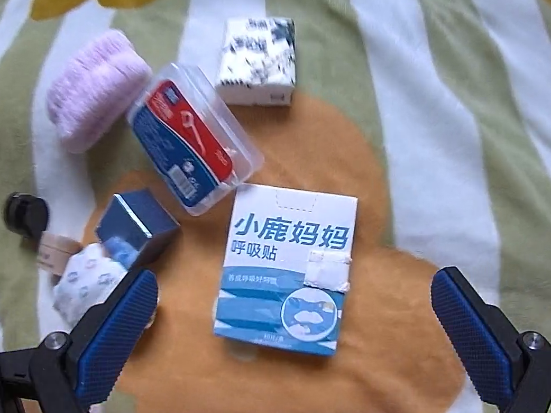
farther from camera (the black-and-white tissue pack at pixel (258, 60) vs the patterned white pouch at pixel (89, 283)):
the black-and-white tissue pack
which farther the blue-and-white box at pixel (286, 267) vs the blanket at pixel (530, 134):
the blanket
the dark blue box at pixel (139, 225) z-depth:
6.8 inches
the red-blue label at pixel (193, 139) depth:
6.8 inches
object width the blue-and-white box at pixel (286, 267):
2.7 inches
